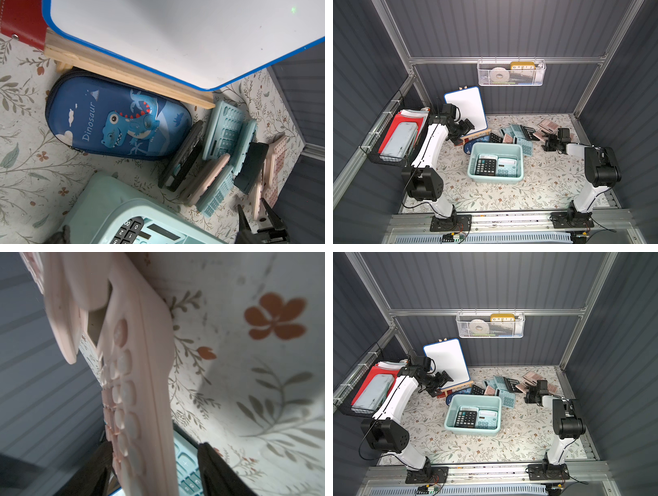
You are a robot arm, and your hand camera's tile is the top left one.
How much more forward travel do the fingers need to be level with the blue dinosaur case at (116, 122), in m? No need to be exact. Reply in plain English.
Counting only the direction the gripper points, the blue dinosaur case at (116, 122) is ahead of the jaw tips by 0.17 meters.

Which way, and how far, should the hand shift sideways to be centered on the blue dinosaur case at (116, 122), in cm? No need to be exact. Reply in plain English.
The side offset from the fingertips to the blue dinosaur case at (116, 122) works out to 5 centimeters left.

